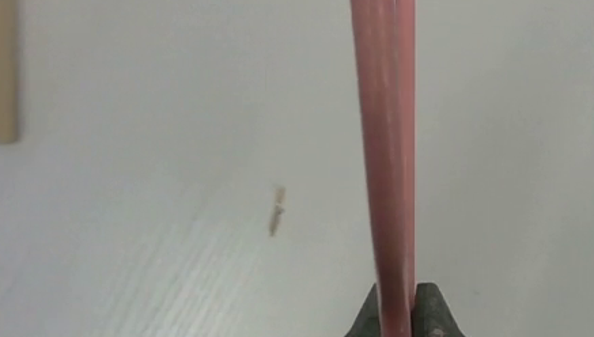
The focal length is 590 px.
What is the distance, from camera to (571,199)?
0.372m

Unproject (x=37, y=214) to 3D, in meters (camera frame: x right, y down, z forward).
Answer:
(-0.144, 0.027, 0.366)

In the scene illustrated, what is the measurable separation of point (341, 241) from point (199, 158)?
9.9cm

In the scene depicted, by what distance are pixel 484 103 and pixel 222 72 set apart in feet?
0.556

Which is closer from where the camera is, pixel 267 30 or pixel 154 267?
pixel 154 267

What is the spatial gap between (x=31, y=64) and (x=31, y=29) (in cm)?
2.1

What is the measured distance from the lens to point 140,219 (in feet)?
1.203

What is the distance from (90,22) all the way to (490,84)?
9.87 inches

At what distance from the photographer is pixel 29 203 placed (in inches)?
14.47

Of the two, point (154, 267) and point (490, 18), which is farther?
point (490, 18)

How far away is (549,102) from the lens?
385 mm

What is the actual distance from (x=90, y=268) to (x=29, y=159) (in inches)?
2.81

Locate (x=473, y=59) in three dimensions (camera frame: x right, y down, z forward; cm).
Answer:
(11.9, -7.4, 39.0)

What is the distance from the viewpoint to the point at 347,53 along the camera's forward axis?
1.277ft

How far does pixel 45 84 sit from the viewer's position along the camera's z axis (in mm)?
381

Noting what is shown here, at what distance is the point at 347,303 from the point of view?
0.357 meters

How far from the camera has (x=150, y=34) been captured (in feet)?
1.274

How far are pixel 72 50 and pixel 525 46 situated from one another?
28.6 centimetres

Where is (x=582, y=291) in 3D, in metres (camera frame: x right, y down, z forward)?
(0.189, 0.081, 0.359)

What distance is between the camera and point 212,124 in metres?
0.378

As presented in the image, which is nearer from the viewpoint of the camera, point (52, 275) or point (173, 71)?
point (52, 275)
